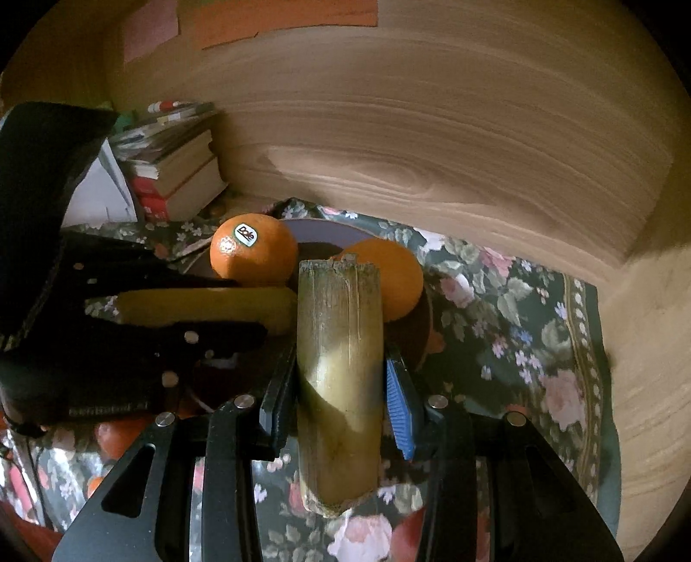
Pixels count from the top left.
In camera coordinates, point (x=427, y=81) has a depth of 162 millimeters.
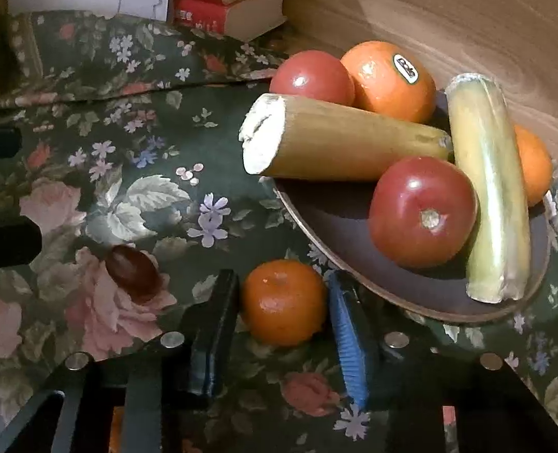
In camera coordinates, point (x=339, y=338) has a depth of 101 millimeters.
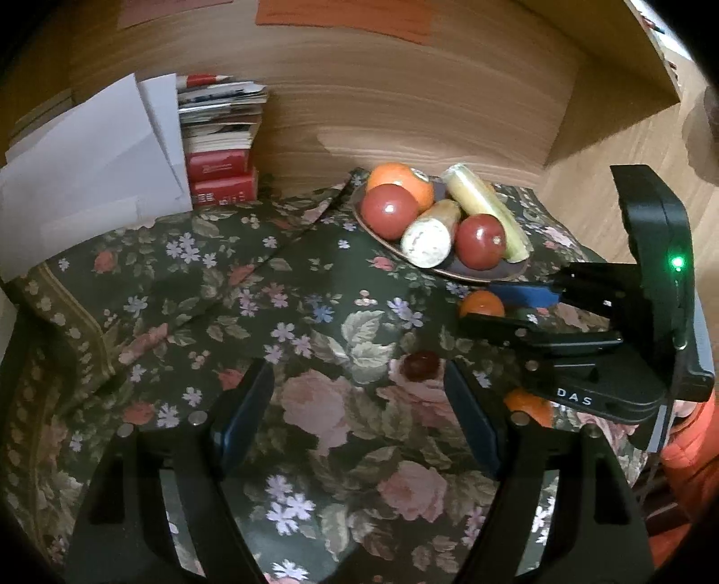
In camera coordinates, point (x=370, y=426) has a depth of 136 millimeters.
